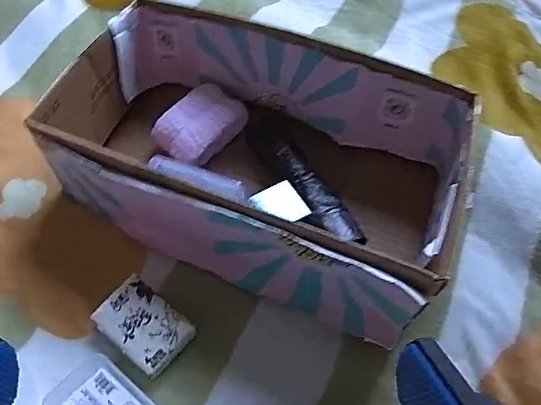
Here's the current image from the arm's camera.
How wide should I open the fingers to get around the small patterned white block at (x=134, y=317) in centimetres? Leave out the unit.

6.3

